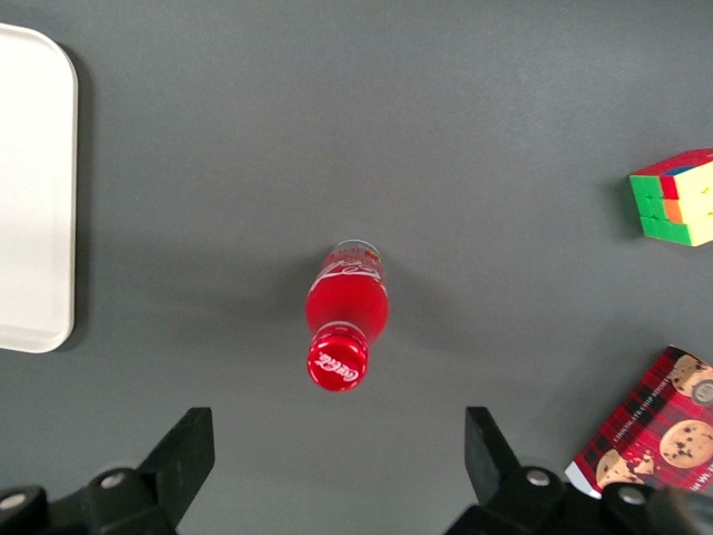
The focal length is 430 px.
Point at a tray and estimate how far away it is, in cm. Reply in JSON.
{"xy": [38, 86], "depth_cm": 33.6}
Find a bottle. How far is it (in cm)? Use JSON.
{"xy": [348, 298], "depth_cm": 24.2}
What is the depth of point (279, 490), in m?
0.426
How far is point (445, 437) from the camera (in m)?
0.413
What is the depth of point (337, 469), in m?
0.421
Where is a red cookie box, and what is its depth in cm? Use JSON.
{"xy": [654, 440], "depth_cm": 36.9}
